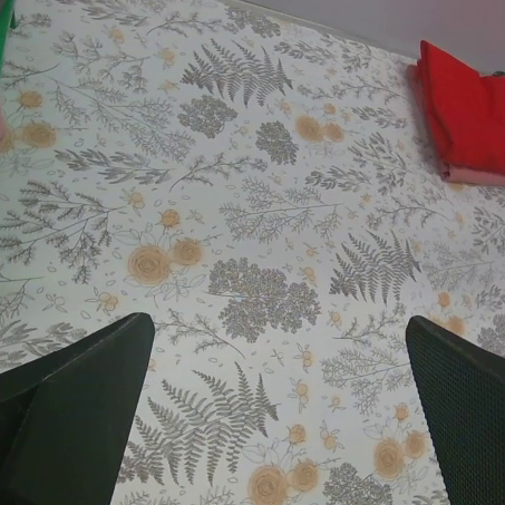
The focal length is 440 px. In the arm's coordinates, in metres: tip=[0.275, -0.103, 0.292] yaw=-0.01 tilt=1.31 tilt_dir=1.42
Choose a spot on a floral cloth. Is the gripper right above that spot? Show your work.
Floral cloth: pixel (215, 170)
Spot straight below the gripper: (128, 401)
Error right in the image ~ 0.058 m
Error up in the image ~ 0.252 m
Image right, in the arm's axes = (cos(yaw), sin(yaw)) = (cos(-0.01), sin(-0.01)) = (1.000, -0.010)
Image up, in the arm's axes = (-sin(yaw), cos(yaw)) = (0.010, 1.000)
Move = error right * image right + error up * image up = 0.058 * (1.000, -0.010) + 0.252 * (0.010, 1.000) = (0.061, 0.251) m
New position = tip + move = (0.275, -0.103) + (0.061, 0.251) = (0.336, 0.148) m
Distance to move = sqrt(0.061**2 + 0.251**2) = 0.258 m
Lined up (within 0.02 m)? 0.258 >= 0.02, so no
